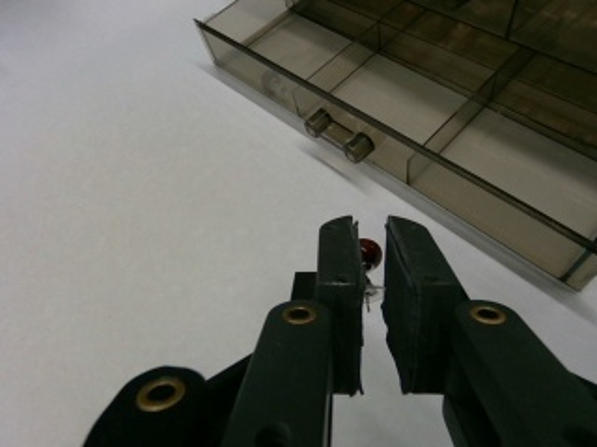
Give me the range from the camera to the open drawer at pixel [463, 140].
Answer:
187 millimeters.
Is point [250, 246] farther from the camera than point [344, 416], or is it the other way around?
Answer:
Point [250, 246].
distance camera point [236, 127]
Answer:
222 millimeters.
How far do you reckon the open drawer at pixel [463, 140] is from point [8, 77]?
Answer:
298 millimeters.
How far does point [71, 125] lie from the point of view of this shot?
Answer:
249 millimeters.
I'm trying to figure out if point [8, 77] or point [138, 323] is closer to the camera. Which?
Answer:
Point [138, 323].
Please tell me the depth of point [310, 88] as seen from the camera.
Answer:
183 millimeters.
